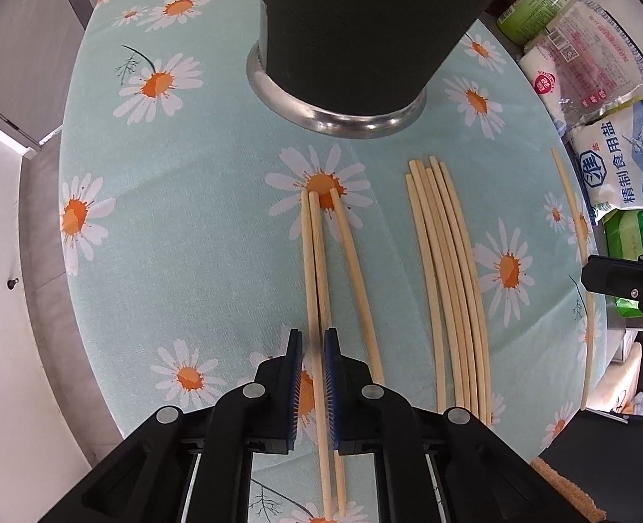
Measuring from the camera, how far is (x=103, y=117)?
122 millimetres

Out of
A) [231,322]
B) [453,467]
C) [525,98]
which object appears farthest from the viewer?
[525,98]

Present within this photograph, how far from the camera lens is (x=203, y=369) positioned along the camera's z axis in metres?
0.12

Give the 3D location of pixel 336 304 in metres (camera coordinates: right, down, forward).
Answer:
(0.007, 0.021, 0.135)

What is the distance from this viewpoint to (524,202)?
16.7cm

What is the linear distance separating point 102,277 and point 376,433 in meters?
0.15

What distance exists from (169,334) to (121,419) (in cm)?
6.5

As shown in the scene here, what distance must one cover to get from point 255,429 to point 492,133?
23.2 centimetres

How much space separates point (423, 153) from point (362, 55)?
7.8 cm

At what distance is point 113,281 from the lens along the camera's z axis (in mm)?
116

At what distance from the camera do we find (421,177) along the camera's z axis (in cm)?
15.0

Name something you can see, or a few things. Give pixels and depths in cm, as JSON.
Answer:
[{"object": "daisy-print tablecloth", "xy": [187, 237], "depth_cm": 12.6}]

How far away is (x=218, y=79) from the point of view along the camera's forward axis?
0.452 ft

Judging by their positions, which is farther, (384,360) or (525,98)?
(525,98)

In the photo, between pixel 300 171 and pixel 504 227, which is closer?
pixel 300 171

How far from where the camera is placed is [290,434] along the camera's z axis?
6.8cm

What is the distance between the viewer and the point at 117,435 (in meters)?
0.11

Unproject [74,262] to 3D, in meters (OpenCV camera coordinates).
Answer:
(-0.139, 0.000, 0.112)
